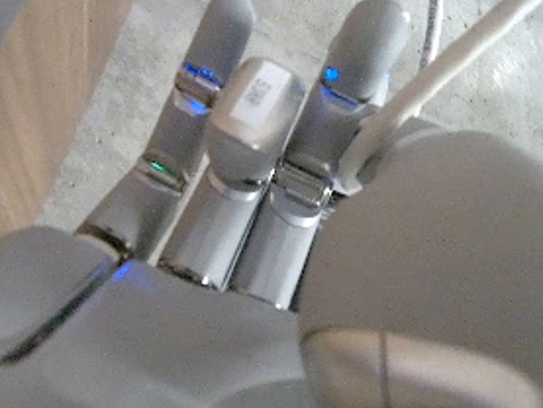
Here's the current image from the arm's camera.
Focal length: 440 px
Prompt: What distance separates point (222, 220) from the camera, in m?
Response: The depth is 0.106 m.

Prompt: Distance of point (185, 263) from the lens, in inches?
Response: Close to 4.0 in.

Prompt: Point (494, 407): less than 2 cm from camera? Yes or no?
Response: no

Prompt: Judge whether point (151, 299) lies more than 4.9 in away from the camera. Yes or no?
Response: no

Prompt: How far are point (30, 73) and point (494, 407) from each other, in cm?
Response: My estimate is 28.9 cm.

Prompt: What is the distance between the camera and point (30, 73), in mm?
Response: Approximately 263 mm.

